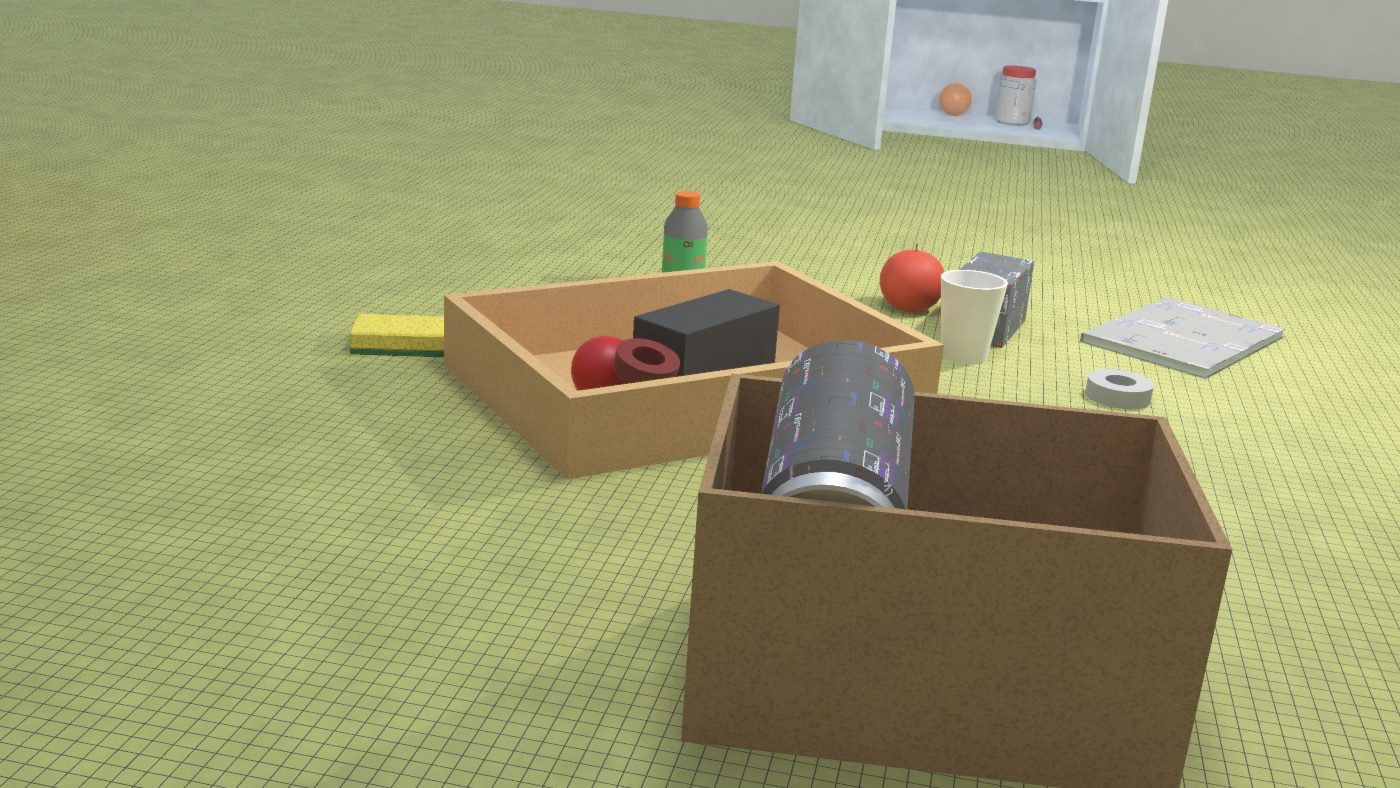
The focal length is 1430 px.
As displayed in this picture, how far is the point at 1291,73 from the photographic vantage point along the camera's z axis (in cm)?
404.8

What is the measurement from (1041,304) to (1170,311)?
15.5cm

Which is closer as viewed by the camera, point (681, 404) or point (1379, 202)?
point (681, 404)

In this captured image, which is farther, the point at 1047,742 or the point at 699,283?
the point at 699,283

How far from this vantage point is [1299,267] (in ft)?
6.72

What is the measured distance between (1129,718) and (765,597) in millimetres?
226

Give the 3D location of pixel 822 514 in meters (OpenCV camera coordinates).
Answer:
(0.070, 0.069, 0.818)

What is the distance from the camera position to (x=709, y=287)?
5.187 feet

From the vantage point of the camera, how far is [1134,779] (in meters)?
0.86

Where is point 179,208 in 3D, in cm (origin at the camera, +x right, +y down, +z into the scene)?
(-71.4, -25.4, 196.2)

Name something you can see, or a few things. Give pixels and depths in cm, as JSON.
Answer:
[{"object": "jar", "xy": [843, 427], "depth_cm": 85.2}]

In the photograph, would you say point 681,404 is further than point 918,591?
Yes

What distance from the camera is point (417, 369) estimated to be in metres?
1.45

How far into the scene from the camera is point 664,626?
1.01 m

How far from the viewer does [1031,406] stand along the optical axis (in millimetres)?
984

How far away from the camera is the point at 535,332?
4.892 feet

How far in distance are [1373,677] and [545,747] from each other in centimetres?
58.4

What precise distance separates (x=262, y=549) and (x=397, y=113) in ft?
5.73
